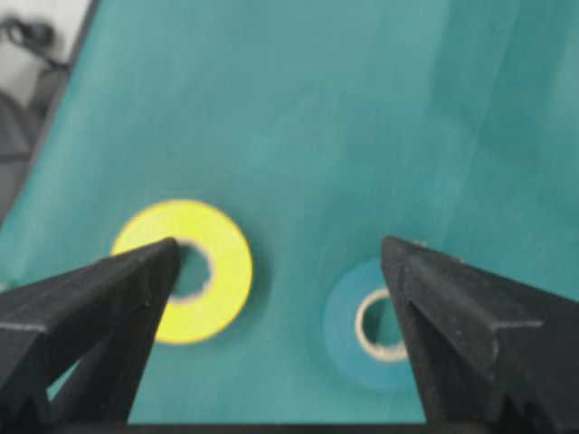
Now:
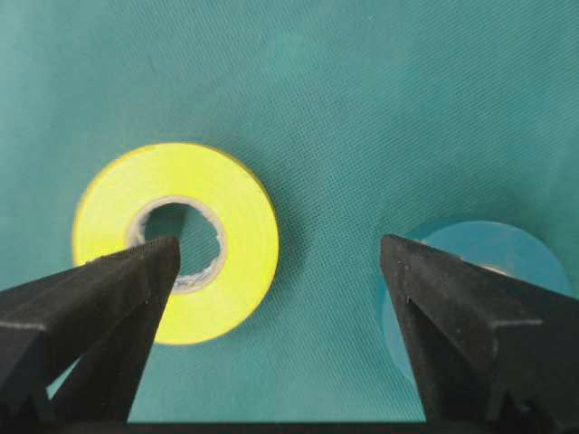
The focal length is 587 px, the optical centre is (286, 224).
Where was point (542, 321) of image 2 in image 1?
on the gripper
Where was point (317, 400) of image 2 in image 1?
[279, 398]
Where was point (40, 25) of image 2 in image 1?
[97, 126]
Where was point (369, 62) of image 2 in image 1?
[315, 153]
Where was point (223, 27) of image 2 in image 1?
[218, 129]
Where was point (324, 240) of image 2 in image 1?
[285, 274]
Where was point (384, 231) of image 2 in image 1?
[327, 268]
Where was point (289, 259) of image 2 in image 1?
[260, 288]
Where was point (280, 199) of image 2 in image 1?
[254, 244]
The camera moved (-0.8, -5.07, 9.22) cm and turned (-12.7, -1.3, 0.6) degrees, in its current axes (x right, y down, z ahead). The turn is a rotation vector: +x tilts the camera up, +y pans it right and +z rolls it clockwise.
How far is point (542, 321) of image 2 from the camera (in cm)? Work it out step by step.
Match in image 1: it moves with the camera, so can't triangulate
Estimated depth ~ 8.8 cm
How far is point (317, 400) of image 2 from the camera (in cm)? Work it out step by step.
Match in image 1: (279, 398)
Lens distortion: small
With the camera's turn undone = (279, 398) rotated by (12.7, 1.3, -0.6) degrees = (293, 263)
Disparity in y = 263 - 400 = -137 px
Pixels from centre = 263 - 224 = 39 px
Depth = (focal length * move down - pixels from centre * move ahead) / disparity = (587 * (-5.07) - 39 * 9.22) / (-137) = (-2976.09 - 359.58) / (-137) = -3335.67 / (-137) = 24.3 cm
